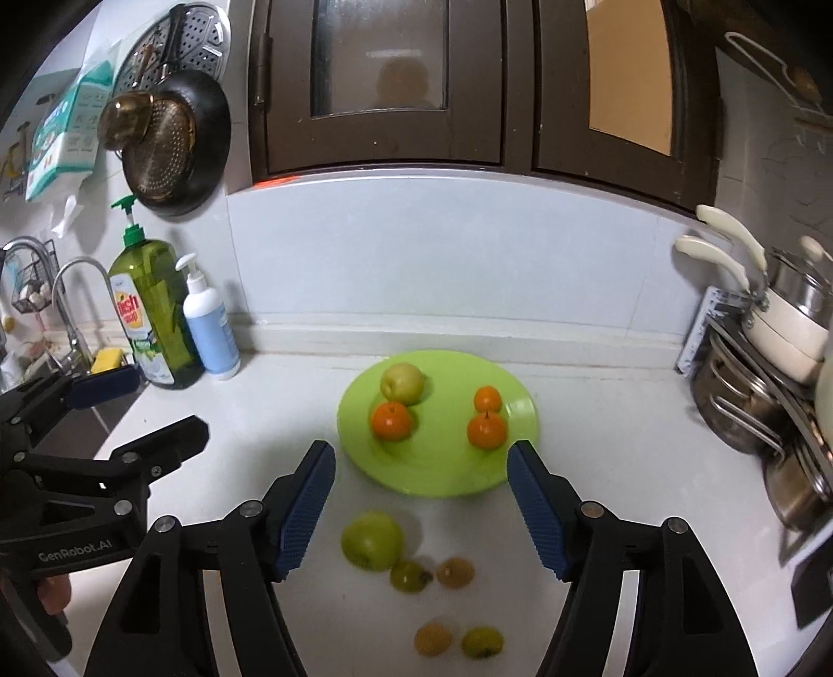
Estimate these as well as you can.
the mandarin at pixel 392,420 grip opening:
1.8 inches
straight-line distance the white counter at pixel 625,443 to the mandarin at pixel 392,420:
11.1 inches
